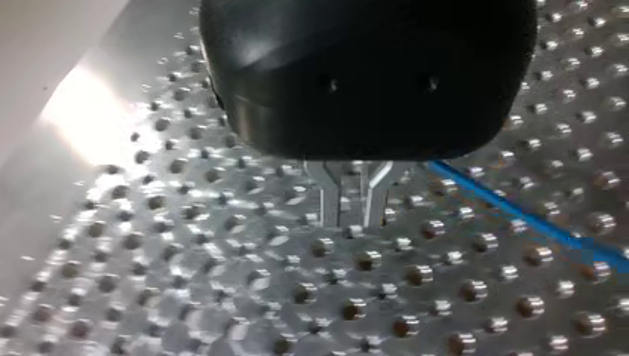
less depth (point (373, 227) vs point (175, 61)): point (373, 227)
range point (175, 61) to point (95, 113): 51 mm
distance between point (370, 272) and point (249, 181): 69 mm
